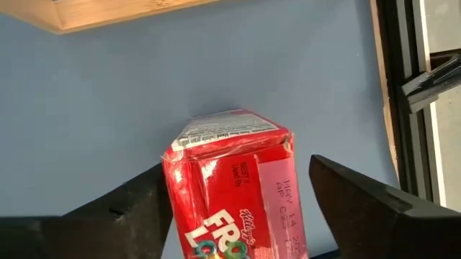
Prompt: what in-plane offset gets the end effector aligned with the red box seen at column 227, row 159 in the wrist cam view
(Unit: cm) Roughly is fine.
Response: 1 cm to the left / 2 cm up

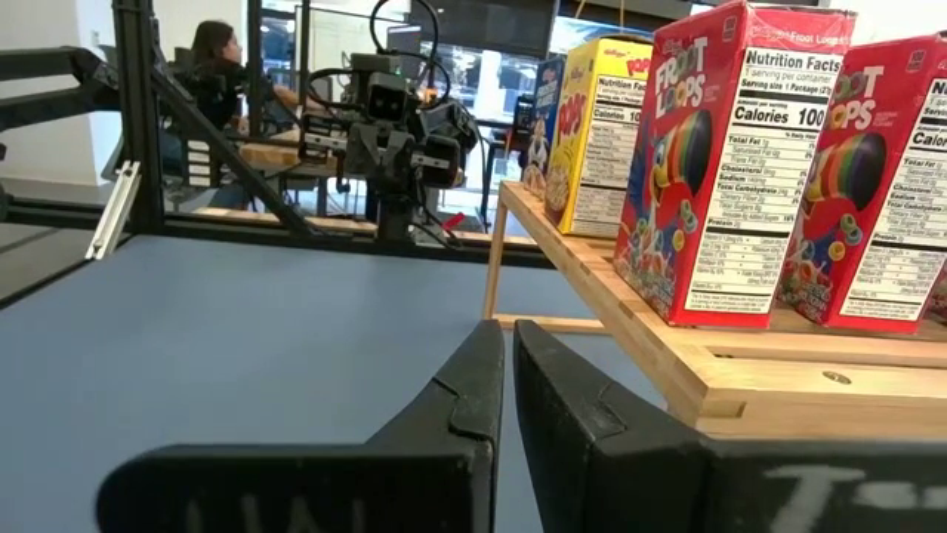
Prompt: what in-plane offset gets the end effector aligned with the blue cereal box seen at column 551, row 67 in the wrist cam view
(Unit: cm) Roughly is fine.
Response: 6 cm to the right / 7 cm up

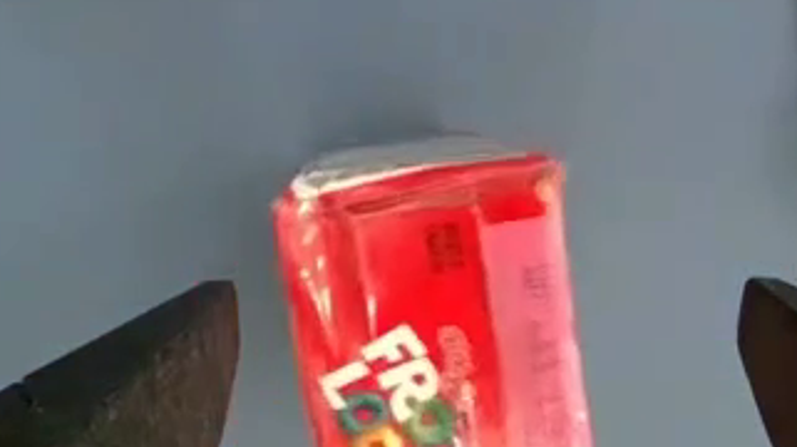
Prompt: what in-plane offset gets the end effector aligned with the red box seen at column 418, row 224 in the wrist cam view
(Unit: cm) Roughly is fine.
Response: 1 cm to the left / 1 cm up

